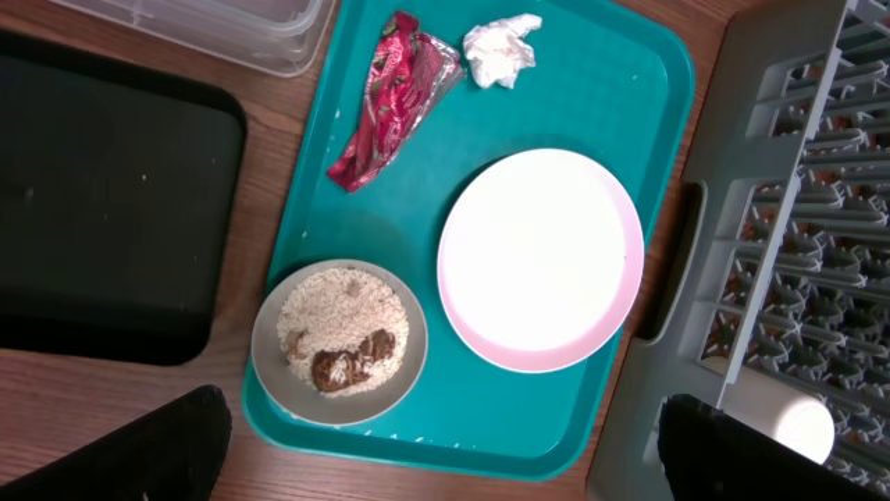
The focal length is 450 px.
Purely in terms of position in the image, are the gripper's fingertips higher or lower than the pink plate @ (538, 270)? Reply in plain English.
The gripper's fingertips are lower in the image.
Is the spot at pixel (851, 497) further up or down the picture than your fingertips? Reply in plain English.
The spot at pixel (851, 497) is further down in the picture.
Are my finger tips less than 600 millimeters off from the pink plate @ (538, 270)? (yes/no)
Yes
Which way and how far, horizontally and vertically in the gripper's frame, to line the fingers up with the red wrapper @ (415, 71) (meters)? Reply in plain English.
In gripper coordinates, pointing the fingers straight at the red wrapper @ (415, 71) calls for a shift of 0.023 meters to the left and 0.045 meters up.
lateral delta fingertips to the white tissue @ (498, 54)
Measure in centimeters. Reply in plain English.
The lateral move that lines the hand up with the white tissue @ (498, 54) is 3.9 centimeters to the right.
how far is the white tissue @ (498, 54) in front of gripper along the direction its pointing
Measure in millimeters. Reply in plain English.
To be level with the white tissue @ (498, 54), the gripper must still advance 298 millimeters.
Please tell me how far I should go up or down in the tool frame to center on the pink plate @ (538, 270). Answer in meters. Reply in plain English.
The up/down offset of the pink plate @ (538, 270) from the tool axis, in the end effector's frame, is 0.114 meters down.
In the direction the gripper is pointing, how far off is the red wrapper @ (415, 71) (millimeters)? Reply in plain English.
Moving straight along its axis, the tool tip reaches the level of the red wrapper @ (415, 71) after 282 millimeters.
